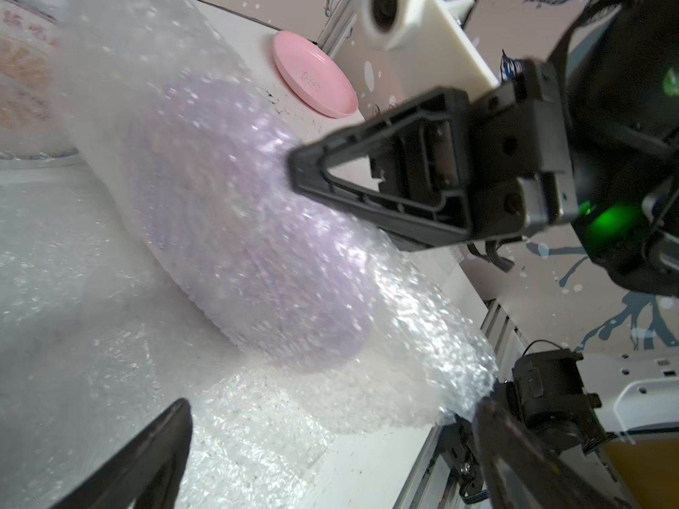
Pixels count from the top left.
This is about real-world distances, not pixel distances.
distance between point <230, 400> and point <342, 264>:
18 cm
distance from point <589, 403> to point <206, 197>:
40 cm
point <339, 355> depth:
14 cm
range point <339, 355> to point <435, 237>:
7 cm
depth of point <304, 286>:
13 cm
